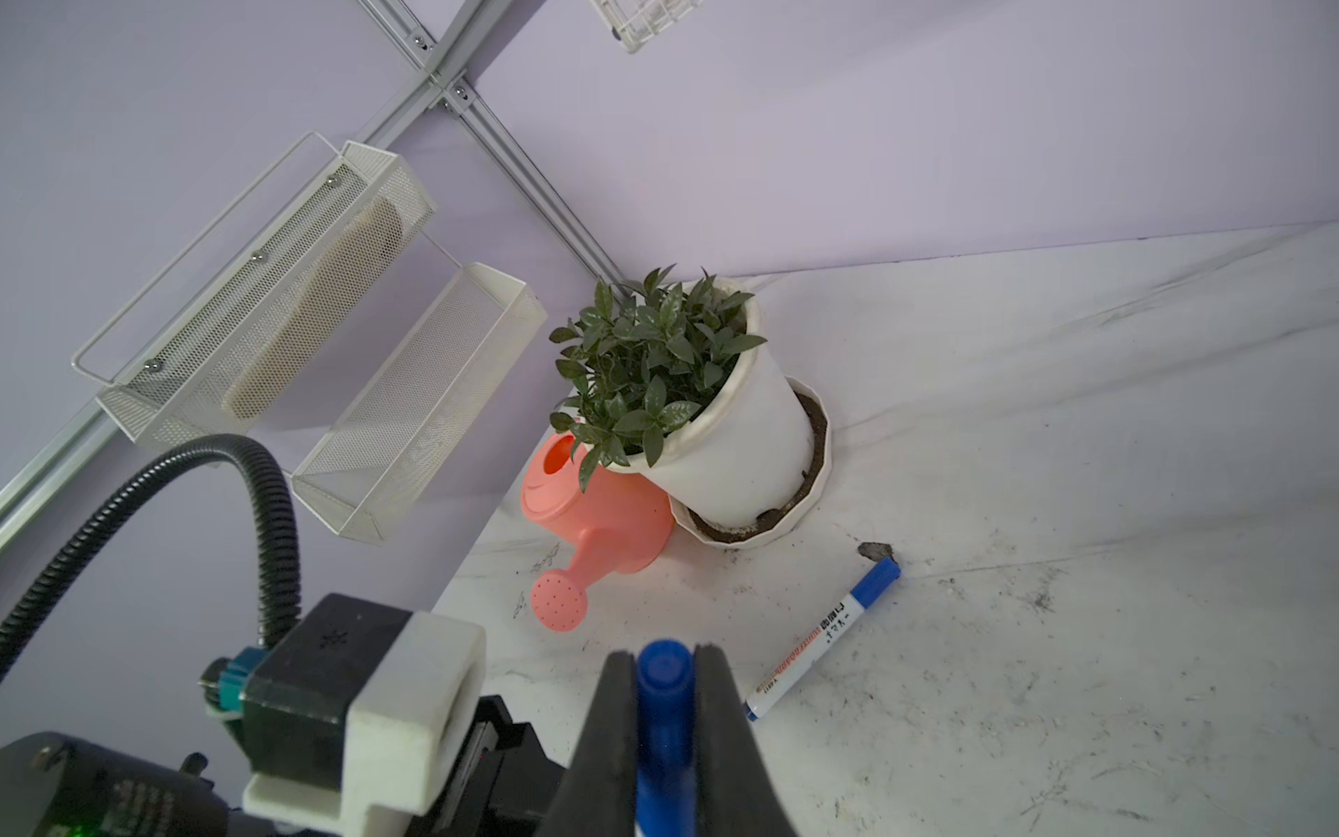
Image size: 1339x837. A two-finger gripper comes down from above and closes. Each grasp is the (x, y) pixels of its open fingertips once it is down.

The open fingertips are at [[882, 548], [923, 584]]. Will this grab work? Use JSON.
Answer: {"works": false, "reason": "off_balance"}

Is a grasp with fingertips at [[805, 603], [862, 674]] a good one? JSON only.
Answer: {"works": true}

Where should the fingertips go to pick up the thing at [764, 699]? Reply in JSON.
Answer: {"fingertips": [[811, 621], [844, 664]]}

